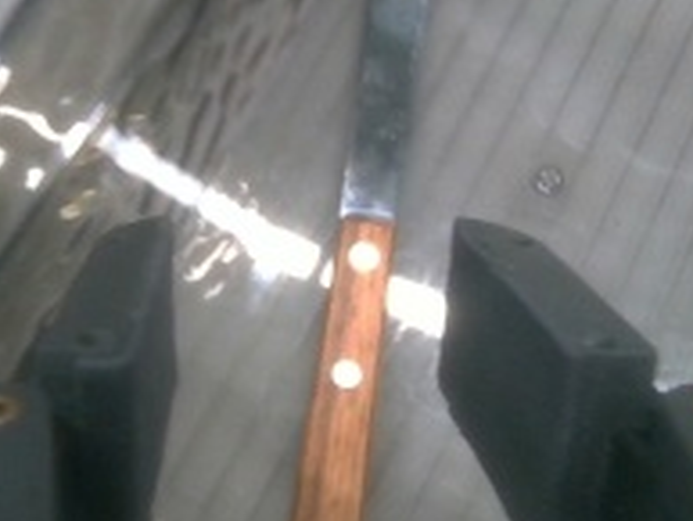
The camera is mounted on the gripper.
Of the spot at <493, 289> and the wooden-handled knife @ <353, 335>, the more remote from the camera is the wooden-handled knife @ <353, 335>.
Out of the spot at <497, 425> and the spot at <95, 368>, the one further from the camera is the spot at <497, 425>.
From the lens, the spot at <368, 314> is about 18.8 cm away.
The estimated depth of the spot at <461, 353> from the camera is 9.9 cm.
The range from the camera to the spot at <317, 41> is 20.7 cm.
